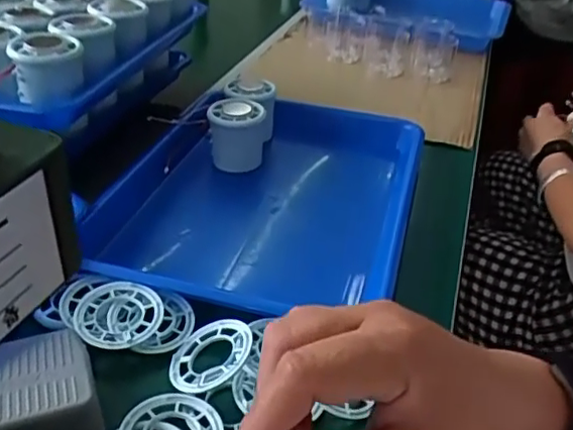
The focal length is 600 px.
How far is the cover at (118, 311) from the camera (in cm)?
39.6
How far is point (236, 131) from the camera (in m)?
0.552
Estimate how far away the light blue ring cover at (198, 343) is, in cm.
38.1
